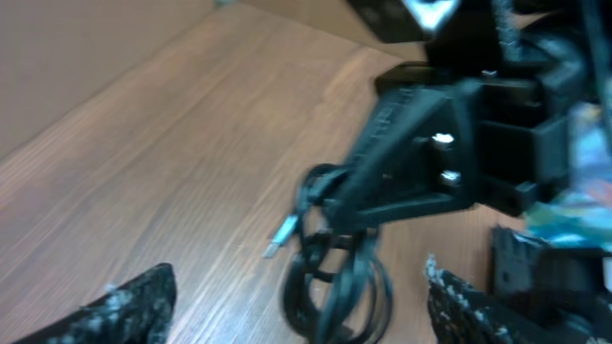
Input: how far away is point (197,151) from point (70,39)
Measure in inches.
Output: Straight-line distance, point (70,39) to point (197,151): 10.5 inches.
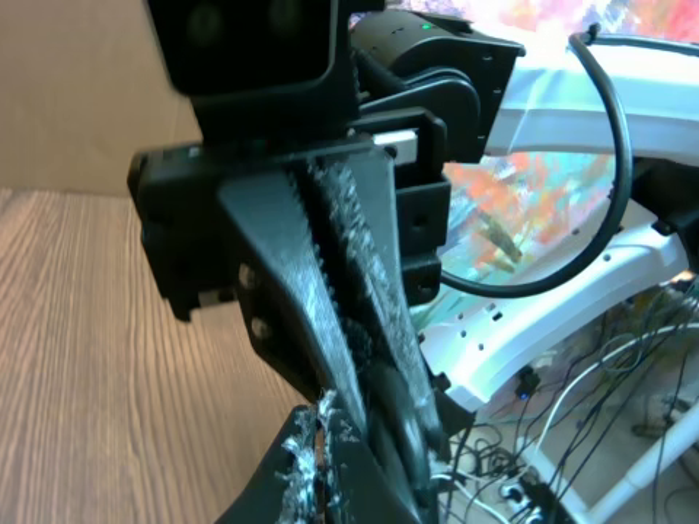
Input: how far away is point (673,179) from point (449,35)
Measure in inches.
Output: Straight-line distance, point (449,35) to point (673,179): 8.9 inches.
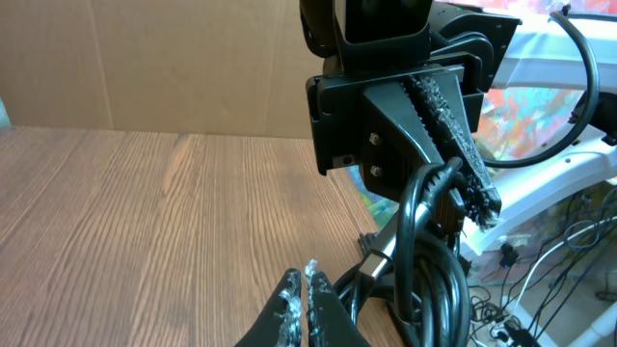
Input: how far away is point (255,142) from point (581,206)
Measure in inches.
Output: Straight-line distance, point (581,206) to point (255,142): 49.4 inches.
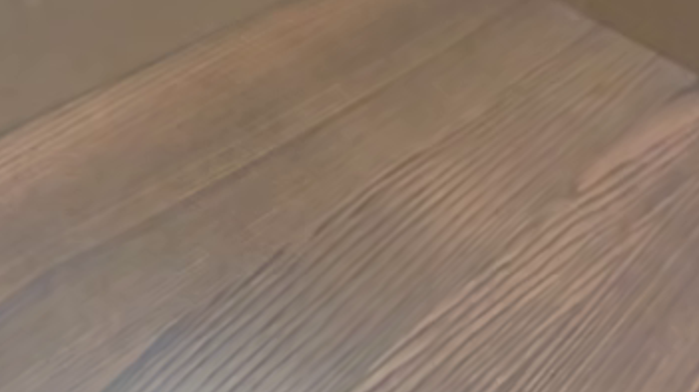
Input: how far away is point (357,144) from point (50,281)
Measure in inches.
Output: Straight-line distance, point (50,281) to point (357,144): 11.3 inches.
